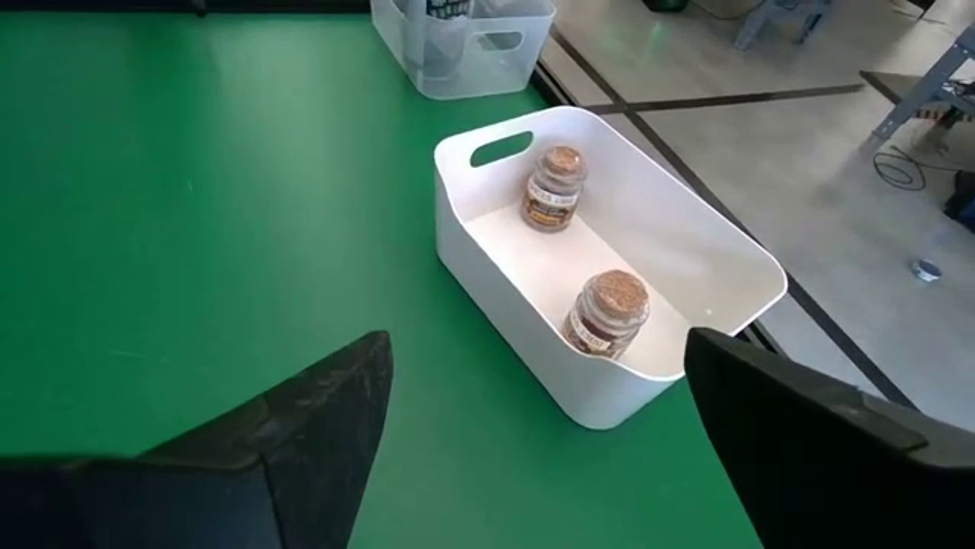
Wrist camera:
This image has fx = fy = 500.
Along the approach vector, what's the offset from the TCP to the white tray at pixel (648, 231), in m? 0.246 meters
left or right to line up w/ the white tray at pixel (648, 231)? right
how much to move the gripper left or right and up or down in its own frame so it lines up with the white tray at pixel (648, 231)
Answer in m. right: 0.104 meters / down: 0.037 meters
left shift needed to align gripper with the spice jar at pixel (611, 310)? no
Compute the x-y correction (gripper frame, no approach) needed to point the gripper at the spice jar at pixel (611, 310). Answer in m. right: 0.058 meters / down: 0.058 meters
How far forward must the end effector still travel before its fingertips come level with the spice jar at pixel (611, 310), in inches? 6.1 inches
